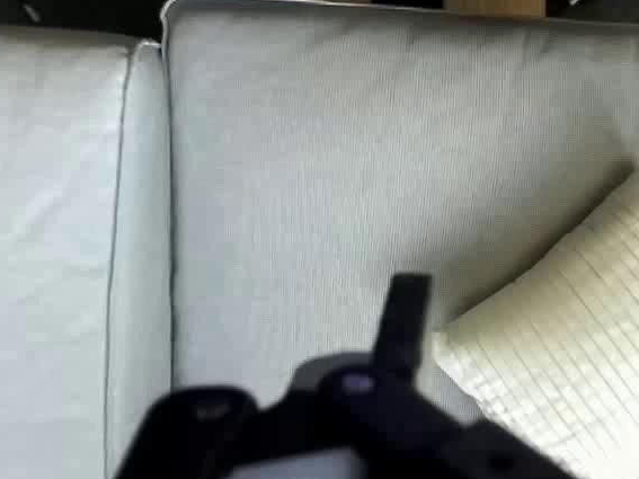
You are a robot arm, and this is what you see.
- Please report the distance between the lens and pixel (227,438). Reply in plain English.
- Along the camera's viewing axis, pixel (227,438) is 10.6 cm out.
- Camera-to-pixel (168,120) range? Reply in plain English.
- The range from the camera to pixel (168,120) is 83.5 cm.
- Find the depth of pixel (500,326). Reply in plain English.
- The distance from the camera to pixel (500,326) is 76.6 cm.
